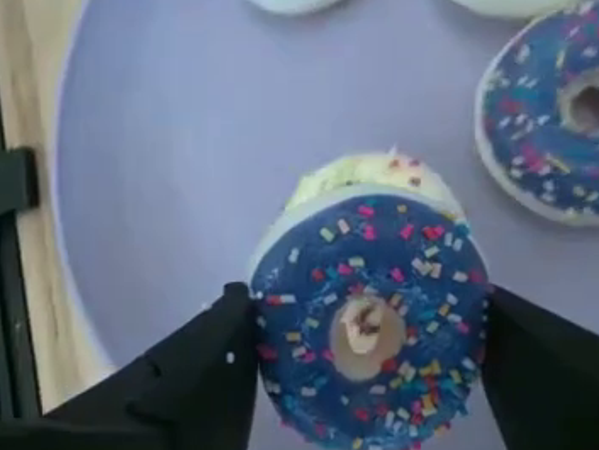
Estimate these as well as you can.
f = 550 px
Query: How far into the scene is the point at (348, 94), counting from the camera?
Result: Estimated at 152 millimetres.
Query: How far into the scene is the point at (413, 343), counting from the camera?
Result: Estimated at 93 millimetres.
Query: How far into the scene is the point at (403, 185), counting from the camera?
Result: Estimated at 93 millimetres.
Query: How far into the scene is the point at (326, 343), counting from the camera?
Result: Estimated at 94 millimetres.
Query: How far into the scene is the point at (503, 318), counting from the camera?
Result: Estimated at 90 millimetres.
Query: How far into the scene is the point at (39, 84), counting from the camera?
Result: Estimated at 224 millimetres.
